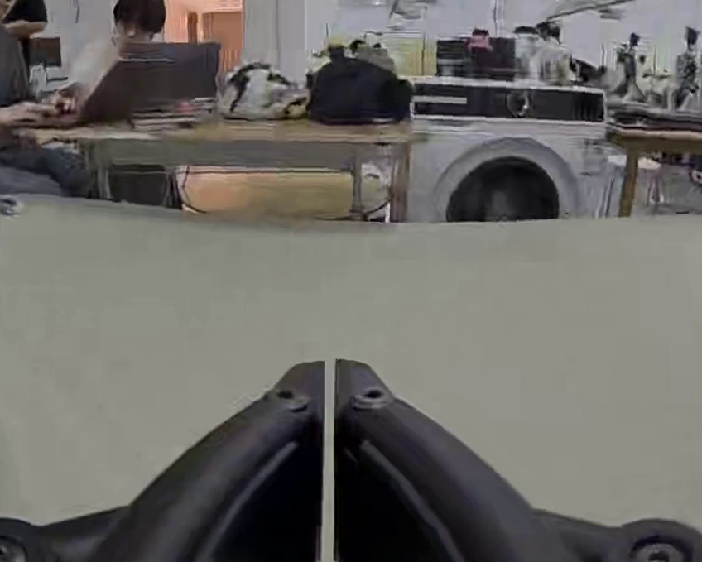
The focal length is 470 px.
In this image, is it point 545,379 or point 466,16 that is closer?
point 545,379

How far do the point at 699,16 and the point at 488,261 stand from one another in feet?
21.05

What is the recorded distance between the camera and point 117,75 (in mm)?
929

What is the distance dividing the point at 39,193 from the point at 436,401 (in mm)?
1109

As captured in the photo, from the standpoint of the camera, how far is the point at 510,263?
768 mm

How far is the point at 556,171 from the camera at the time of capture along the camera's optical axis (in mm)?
1243

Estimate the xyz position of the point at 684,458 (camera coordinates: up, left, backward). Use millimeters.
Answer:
(-176, -288, -341)

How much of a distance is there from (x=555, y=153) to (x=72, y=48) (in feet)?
18.85

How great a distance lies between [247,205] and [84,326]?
1.02m

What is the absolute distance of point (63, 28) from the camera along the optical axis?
438.0 centimetres

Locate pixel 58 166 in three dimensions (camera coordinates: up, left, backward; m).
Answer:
(0.299, 0.874, -1.200)

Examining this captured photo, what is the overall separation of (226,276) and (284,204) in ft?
2.81

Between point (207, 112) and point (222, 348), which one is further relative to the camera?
point (207, 112)

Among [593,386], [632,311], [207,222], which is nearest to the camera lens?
[593,386]

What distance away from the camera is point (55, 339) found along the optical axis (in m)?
0.47

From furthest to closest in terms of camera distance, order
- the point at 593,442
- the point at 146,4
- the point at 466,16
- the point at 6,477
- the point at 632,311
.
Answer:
the point at 466,16, the point at 146,4, the point at 632,311, the point at 593,442, the point at 6,477

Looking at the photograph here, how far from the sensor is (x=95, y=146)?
1209 millimetres

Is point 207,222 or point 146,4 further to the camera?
point 146,4

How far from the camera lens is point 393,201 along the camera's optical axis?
136.9 centimetres

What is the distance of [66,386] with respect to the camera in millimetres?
406

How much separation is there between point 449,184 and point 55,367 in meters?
1.07

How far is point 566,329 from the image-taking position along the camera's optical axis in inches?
22.13

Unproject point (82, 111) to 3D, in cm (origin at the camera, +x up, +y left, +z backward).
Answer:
(36.7, 63.0, -92.9)
